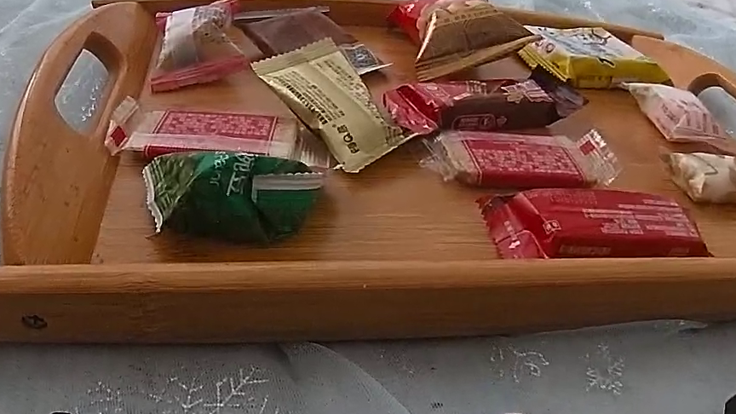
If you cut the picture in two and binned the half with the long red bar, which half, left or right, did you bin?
Right
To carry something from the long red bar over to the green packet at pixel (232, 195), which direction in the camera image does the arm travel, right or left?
Left
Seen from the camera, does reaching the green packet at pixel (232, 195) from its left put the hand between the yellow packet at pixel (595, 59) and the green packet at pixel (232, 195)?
No
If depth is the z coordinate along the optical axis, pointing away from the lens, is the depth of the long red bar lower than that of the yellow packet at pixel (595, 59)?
Yes
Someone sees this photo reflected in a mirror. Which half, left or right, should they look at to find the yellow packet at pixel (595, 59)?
Left
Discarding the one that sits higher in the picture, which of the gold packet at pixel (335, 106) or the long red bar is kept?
The long red bar
